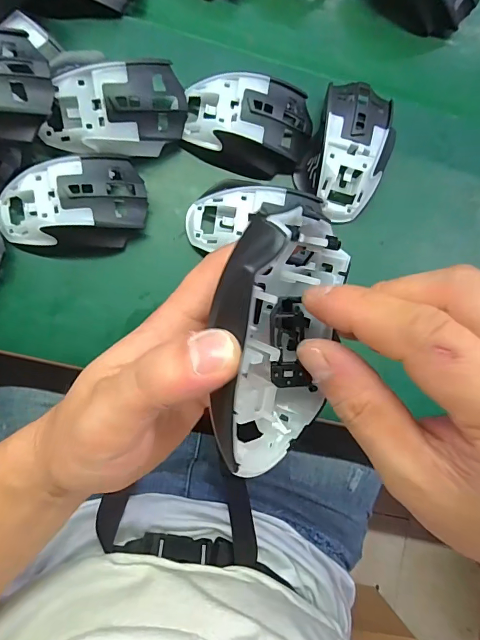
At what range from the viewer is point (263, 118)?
328 millimetres

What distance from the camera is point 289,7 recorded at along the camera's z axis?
1.264 feet

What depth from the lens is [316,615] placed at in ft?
1.127

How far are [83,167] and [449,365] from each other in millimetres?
291

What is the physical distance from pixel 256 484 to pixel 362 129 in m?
0.351

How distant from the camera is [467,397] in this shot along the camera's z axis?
0.133 metres

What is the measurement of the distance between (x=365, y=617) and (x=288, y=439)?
96.0 cm

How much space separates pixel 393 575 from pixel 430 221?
3.407 feet

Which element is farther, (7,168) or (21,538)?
(7,168)

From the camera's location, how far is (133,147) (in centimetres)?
33.2

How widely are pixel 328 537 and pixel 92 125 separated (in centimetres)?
44.2

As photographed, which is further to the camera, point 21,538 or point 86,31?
point 86,31

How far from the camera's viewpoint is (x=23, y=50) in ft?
0.935

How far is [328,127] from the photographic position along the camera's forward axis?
0.329 metres

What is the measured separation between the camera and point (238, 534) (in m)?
0.360

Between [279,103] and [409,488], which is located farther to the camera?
[279,103]

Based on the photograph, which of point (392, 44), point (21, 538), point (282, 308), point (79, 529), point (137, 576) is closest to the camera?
point (282, 308)

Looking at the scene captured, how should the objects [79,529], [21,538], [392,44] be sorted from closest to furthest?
[21,538] → [79,529] → [392,44]

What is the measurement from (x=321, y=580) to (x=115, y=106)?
17.34 inches

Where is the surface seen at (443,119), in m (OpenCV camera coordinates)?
(0.184, -0.181, 0.374)

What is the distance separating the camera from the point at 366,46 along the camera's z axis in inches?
16.27

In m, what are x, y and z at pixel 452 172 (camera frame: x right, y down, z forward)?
(0.195, -0.136, 0.381)

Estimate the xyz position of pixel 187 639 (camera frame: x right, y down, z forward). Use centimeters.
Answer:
(-3.4, 20.8, 26.9)
